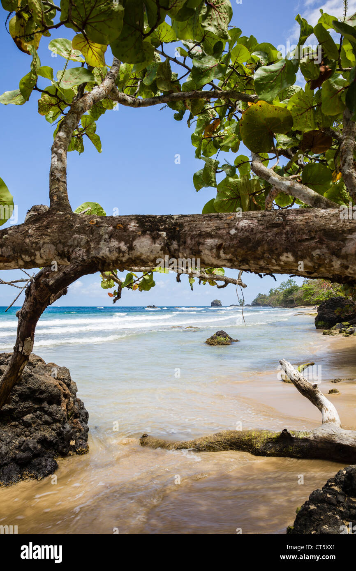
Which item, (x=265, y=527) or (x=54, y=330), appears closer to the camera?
(x=265, y=527)

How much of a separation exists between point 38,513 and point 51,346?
14317 millimetres

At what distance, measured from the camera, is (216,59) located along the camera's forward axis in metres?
1.99

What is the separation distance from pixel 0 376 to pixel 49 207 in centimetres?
250

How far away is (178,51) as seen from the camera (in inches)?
88.0

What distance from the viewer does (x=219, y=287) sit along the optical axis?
123 inches

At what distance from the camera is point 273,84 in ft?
5.89

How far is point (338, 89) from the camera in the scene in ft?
5.63

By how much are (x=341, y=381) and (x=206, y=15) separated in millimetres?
7809

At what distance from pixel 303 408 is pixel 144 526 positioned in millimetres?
4107

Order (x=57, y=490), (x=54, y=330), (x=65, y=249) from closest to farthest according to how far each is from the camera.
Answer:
1. (x=65, y=249)
2. (x=57, y=490)
3. (x=54, y=330)

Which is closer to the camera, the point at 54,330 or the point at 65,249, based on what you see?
the point at 65,249

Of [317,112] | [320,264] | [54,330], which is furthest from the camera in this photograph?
[54,330]

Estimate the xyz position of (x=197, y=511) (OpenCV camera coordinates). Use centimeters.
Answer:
(17, 192, 279)

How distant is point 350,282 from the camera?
1.15 meters

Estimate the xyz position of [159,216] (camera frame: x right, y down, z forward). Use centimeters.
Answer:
(-8, -28, 135)

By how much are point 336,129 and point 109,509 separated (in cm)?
419

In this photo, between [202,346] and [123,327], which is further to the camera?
[123,327]

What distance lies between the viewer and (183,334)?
22.1 m

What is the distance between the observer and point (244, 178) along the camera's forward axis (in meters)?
2.09

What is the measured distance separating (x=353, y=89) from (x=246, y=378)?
8517 mm

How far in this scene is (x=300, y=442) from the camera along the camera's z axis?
345 centimetres

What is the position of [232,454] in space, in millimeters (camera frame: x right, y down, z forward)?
(643, 1992, 3889)
